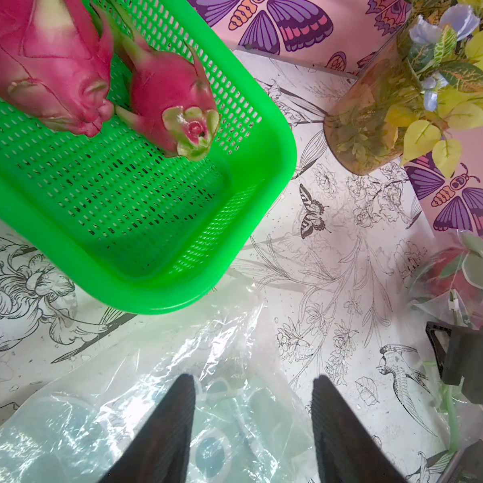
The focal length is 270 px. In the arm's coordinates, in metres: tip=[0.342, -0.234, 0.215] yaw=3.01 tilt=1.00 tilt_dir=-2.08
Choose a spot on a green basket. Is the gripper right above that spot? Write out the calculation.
Green basket: at (141, 300)
Going straight down, the gripper lands at: (147, 377)
Gap right in the picture: about -0.028 m
Gap up in the picture: about 0.047 m
Picture right, in the arm's axes = (cos(yaw), sin(yaw)) = (cos(3.01), sin(3.01)) = (-0.991, 0.131)
Picture up, in the arm's axes = (-sin(yaw), cos(yaw)) = (-0.131, -0.991)
Move = gap right * picture right + gap up * picture up = -0.028 * (-0.991, 0.131) + 0.047 * (-0.131, -0.991) = (0.022, -0.050) m
Goal = tip + move = (0.342, -0.234) + (0.022, -0.050) = (0.364, -0.284) m
Distance to move = sqrt(0.022^2 + (-0.050)^2) = 0.055 m
Lined up (within 0.02 m)? 0.055 >= 0.02, so no
